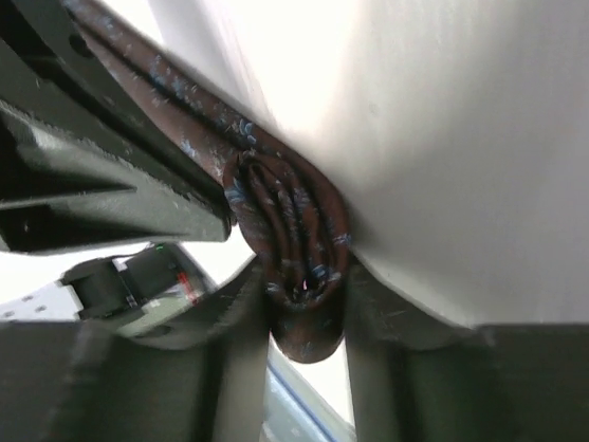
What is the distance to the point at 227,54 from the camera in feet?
0.57

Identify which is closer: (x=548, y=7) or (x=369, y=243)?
(x=548, y=7)

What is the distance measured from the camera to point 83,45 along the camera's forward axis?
0.16 m

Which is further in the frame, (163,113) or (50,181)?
(163,113)

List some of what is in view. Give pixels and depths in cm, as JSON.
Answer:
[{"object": "small roll", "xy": [292, 220], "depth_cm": 14.3}]

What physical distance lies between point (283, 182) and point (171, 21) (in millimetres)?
109

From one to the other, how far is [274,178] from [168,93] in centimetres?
9.0

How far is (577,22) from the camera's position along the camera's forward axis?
0.07 m

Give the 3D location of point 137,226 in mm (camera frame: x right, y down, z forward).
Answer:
(-63, 1, 170)

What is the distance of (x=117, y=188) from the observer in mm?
158

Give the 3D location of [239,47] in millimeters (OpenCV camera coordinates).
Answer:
(-22, -69, 162)

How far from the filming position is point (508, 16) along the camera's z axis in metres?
0.08

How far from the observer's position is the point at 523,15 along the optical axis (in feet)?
0.24

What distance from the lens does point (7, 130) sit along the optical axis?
0.484 ft

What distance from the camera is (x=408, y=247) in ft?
0.46

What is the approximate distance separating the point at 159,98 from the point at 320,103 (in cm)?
10.9

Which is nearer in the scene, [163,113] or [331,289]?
[331,289]
